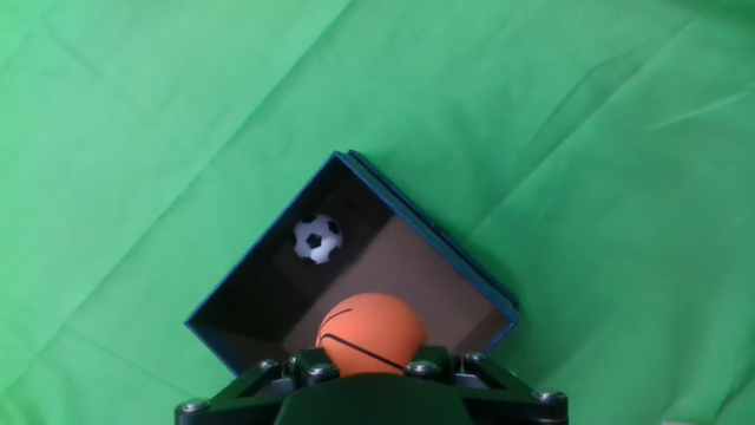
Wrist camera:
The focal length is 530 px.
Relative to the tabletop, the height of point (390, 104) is 0 millimeters.
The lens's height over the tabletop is 384 millimeters.
